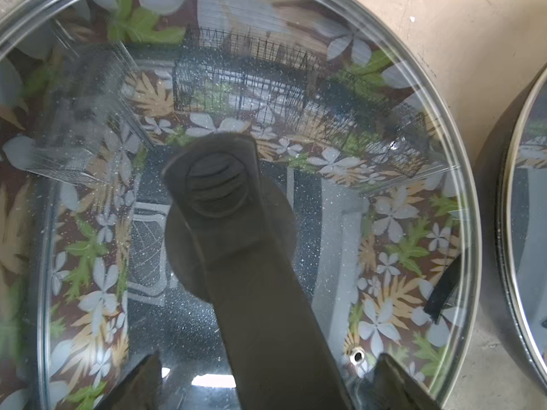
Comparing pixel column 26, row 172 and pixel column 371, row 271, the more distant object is pixel column 371, row 271.
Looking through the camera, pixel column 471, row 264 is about 7.0 inches away.
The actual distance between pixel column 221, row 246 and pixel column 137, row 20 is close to 5.7 inches.
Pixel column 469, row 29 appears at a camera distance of 12.1 inches.
